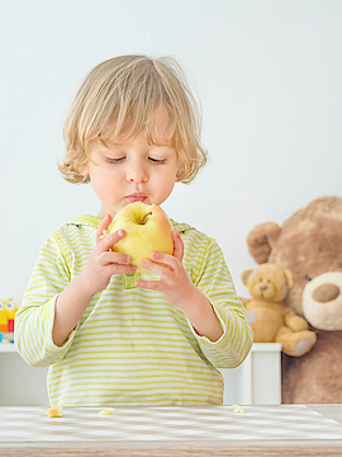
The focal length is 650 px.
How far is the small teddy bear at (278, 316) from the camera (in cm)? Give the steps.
Opposite edges: (260, 264), (297, 356)
Real size: about 26.2 cm
Apparent size = sqrt((297 - 260)^2 + (356 - 264)^2) = 99 px
Distance from the camera = focal length * real size / apparent size = 650 * 26.2 / 99 = 172.0 cm
